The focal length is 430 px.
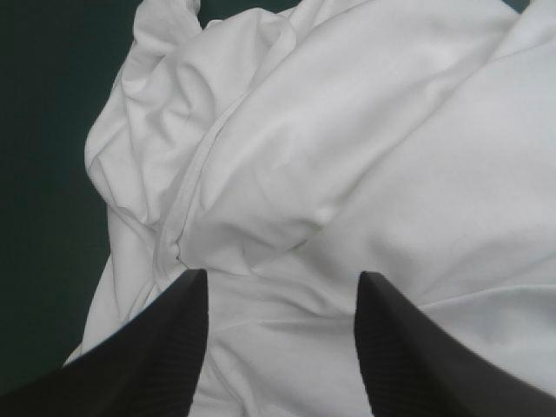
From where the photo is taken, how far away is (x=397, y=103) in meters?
0.233

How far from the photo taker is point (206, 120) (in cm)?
26.6

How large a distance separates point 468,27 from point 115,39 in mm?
221

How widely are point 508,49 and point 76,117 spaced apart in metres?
0.263

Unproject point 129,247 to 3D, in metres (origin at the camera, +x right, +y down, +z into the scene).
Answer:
(-0.091, 0.036, 0.266)

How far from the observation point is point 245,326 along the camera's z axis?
236 mm

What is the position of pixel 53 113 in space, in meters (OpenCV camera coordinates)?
(-0.152, -0.051, 0.295)

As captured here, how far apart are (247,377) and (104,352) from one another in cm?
17.4

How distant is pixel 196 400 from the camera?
0.242 m

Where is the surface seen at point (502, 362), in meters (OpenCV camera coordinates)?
(0.104, 0.080, 0.199)

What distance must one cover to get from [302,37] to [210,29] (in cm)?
6.1

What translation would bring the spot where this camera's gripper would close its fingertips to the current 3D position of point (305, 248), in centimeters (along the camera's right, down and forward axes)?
(1.4, 0.0, 11.0)

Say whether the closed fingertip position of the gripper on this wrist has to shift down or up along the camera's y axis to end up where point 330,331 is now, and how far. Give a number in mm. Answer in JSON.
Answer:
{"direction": "down", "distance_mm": 43}

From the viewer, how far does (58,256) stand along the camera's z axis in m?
0.278

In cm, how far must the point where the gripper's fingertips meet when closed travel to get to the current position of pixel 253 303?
12.0

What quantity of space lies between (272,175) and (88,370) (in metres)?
0.169

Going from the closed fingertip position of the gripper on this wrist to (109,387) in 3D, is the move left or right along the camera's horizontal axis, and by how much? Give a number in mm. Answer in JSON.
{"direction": "left", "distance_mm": 27}

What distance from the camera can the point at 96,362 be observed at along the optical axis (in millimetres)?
74

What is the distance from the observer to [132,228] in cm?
27.0

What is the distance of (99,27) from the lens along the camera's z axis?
29.6 centimetres

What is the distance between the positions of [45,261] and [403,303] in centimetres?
25.5

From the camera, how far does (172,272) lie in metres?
0.255
